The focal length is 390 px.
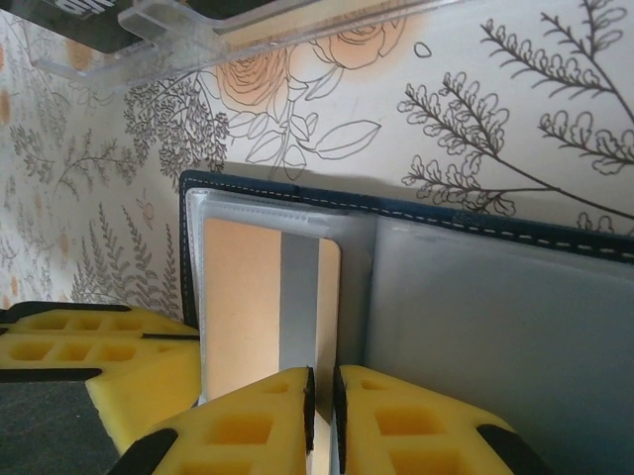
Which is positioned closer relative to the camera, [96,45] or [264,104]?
[264,104]

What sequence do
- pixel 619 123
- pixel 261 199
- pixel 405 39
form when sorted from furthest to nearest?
pixel 261 199 → pixel 405 39 → pixel 619 123

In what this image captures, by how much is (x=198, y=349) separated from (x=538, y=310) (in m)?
0.107

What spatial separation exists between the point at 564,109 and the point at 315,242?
0.182 feet

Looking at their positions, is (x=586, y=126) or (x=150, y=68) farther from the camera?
(x=150, y=68)

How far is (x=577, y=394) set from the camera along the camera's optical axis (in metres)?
0.066

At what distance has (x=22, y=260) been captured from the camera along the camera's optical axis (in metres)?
0.335

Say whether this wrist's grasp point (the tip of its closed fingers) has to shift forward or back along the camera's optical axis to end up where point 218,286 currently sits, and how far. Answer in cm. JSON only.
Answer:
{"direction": "forward", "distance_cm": 2.6}

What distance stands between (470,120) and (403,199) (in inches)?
0.87

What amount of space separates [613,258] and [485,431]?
0.118 feet

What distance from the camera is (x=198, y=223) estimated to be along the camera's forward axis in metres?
0.126

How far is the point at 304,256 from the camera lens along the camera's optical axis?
0.307 feet

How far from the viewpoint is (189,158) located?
0.481 feet

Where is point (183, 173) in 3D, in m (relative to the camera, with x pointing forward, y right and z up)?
(0.150, -0.053, 0.025)

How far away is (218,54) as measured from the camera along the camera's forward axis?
13.0 centimetres

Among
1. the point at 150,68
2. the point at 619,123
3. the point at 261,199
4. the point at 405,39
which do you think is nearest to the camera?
the point at 619,123

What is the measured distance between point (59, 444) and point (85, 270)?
0.497 feet

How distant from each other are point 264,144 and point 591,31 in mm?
84

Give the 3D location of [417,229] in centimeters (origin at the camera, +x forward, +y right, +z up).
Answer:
(8.1, 2.0, 0.2)

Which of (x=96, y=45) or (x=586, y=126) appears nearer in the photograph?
(x=586, y=126)

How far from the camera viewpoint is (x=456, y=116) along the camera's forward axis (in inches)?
3.17

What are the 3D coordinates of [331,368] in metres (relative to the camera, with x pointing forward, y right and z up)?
(0.092, 0.003, -0.031)

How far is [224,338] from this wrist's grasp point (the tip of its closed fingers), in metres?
0.041

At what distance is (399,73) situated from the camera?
0.288 feet

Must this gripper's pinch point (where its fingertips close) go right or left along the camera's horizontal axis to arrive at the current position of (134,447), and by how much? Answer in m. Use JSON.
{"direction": "left", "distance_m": 0.030}

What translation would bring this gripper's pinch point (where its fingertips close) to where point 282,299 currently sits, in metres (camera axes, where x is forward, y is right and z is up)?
(0.007, -0.011, 0.019)

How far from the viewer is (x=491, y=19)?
0.074m
